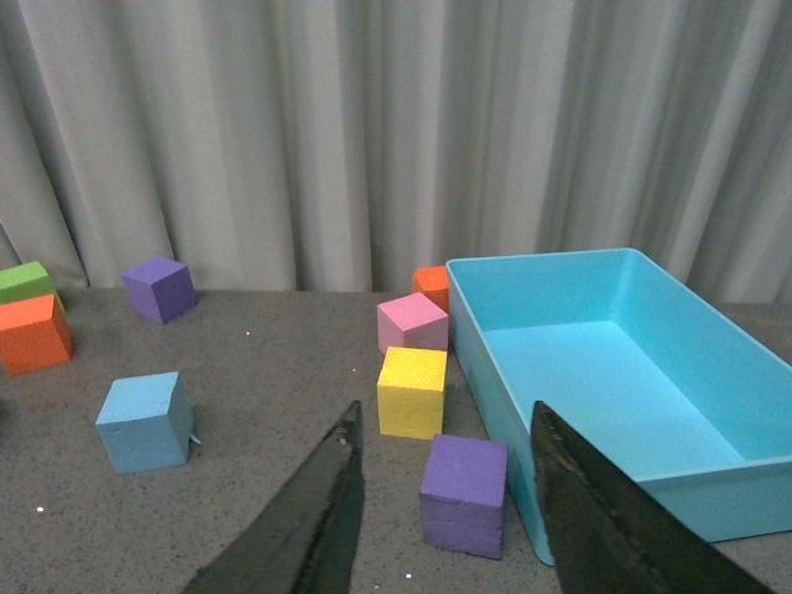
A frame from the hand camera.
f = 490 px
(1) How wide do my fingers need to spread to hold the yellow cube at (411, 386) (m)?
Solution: 0.059 m
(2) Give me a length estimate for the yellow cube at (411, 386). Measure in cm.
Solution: 8.3 cm
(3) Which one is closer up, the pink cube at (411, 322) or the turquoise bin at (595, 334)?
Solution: The pink cube
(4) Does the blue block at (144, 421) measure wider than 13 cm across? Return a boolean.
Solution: False
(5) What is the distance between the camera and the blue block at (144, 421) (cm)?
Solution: 40.6 cm
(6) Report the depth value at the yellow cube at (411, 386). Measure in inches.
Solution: 16.9 in
